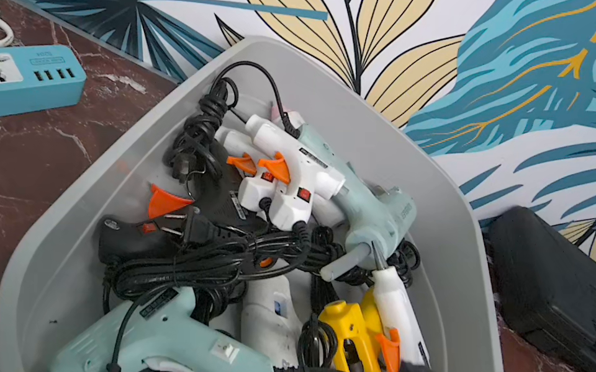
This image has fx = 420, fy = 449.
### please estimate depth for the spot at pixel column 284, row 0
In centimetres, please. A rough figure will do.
47 cm.

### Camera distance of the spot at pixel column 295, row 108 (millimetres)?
542 mm.

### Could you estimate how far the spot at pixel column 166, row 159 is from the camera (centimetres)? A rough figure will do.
37 cm.

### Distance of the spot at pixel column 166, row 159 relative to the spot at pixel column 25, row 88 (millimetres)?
138 mm.

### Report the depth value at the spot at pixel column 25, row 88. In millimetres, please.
310 mm.

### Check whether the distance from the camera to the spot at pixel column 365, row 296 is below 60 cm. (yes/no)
Yes.

